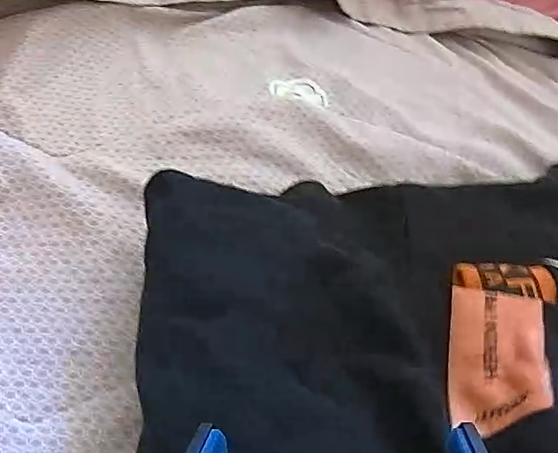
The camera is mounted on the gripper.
Figure out whether the black sweater located at (282, 355) or the spot at pixel (61, 59) is nearer the camera.
the black sweater located at (282, 355)
Range to the spot at pixel (282, 148)?
26.8 cm
What's the range from the camera to the spot at pixel (278, 2)?
35.2 cm
Say the depth of the spot at pixel (4, 179).
21.5 cm
The spot at pixel (242, 245) closer than 8.1 cm to the lens? Yes or no?
no
How far away does the spot at pixel (518, 89) sit from the point where this was shot?
37.0 cm
How much distance separates the camera from the spot at pixel (438, 222)?
24.4 cm
